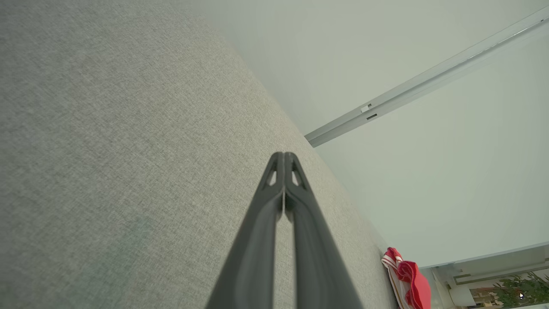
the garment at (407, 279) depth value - 43.6 centimeters
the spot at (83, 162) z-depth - 12.8 centimeters
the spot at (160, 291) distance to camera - 13.3 centimeters
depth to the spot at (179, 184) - 17.2 centimeters
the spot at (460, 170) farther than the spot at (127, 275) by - 64.8 centimeters
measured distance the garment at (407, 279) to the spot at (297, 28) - 68.6 centimeters
